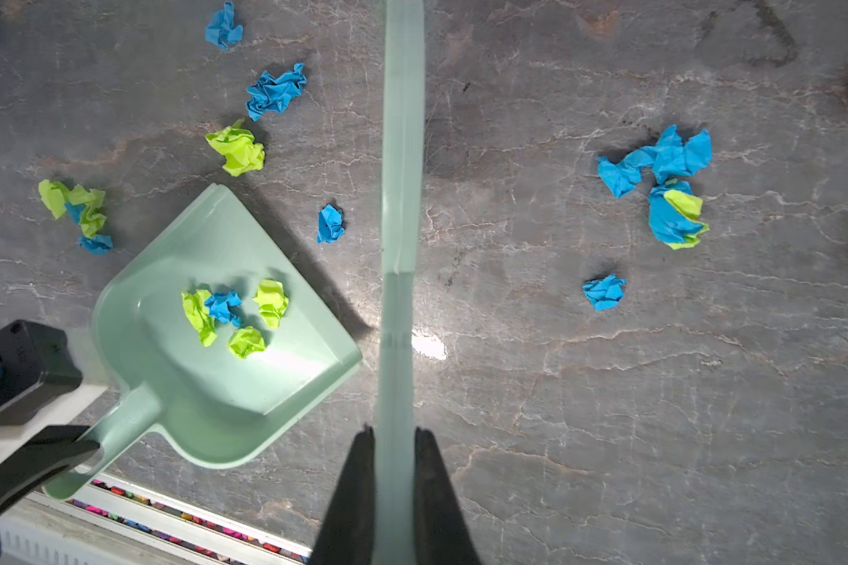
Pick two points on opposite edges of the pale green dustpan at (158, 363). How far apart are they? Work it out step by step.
Real size ≈ 13.8 cm
Endpoints: (101, 296), (242, 462)
Size in pixels = √((242 − 101)² + (462 − 296)²) = 218 px
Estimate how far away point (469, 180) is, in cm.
24.6
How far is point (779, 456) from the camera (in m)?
0.250
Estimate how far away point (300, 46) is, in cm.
24.6
